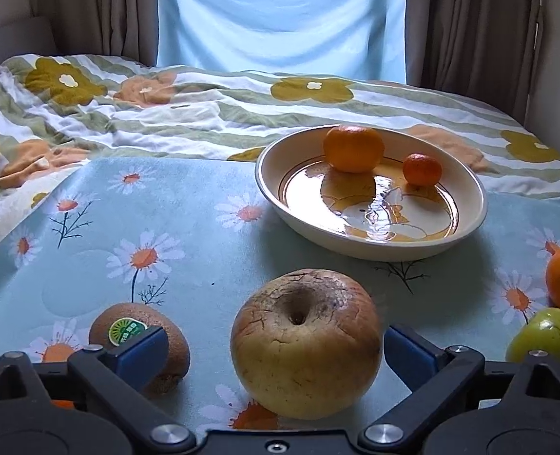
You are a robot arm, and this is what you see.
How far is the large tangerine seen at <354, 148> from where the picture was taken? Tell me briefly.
Somewhere near 32.4 centimetres.
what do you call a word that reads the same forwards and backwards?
it's called a palindrome.
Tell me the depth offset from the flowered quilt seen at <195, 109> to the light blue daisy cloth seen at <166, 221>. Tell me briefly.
Something like -68.9 centimetres.
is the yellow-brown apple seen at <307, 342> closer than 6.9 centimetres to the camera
No
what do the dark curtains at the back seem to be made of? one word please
fabric
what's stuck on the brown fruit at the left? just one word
sticker
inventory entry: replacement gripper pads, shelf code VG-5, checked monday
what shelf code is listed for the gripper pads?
the shelf code is VG-5.
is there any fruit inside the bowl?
yes, there are two orange-coloured fruits in the bowl.
